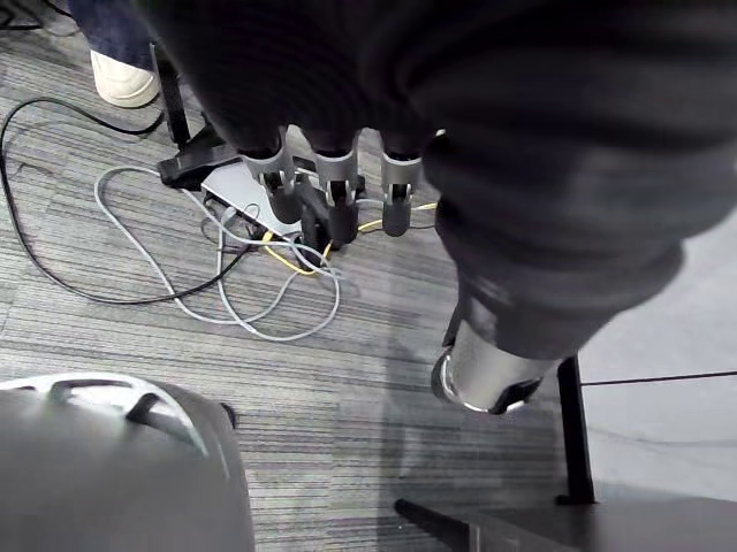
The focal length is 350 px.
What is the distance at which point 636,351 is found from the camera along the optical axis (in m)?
0.669

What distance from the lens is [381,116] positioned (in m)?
0.089

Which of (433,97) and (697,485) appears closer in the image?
(433,97)

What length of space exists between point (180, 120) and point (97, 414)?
56.3 cm

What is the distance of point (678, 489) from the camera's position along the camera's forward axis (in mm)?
568

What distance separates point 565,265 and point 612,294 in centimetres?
1.0

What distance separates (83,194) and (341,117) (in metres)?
0.633

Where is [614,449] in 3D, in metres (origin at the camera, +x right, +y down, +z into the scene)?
(0.457, 0.311, 0.669)

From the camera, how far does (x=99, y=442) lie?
12.7 centimetres

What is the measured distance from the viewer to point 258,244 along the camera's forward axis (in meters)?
0.615

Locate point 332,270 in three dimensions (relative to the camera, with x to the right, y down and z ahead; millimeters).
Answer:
(-87, -32, 663)

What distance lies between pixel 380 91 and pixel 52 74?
804 mm

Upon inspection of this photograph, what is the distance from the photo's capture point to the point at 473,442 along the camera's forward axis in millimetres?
666

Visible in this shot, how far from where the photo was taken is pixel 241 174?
604 millimetres

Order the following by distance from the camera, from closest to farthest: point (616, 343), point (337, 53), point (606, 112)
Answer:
point (606, 112)
point (337, 53)
point (616, 343)

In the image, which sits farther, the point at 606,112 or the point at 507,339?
the point at 507,339

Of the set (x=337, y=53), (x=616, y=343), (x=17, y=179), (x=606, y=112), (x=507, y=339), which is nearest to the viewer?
(x=606, y=112)

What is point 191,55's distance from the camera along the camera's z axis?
0.069 m

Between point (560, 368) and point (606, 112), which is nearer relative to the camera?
point (606, 112)

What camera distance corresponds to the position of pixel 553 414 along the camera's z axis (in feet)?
2.486

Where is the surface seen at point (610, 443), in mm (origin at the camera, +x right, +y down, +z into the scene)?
(456, 304, 677)

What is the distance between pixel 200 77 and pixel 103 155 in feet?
2.145

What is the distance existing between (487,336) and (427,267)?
0.666 meters
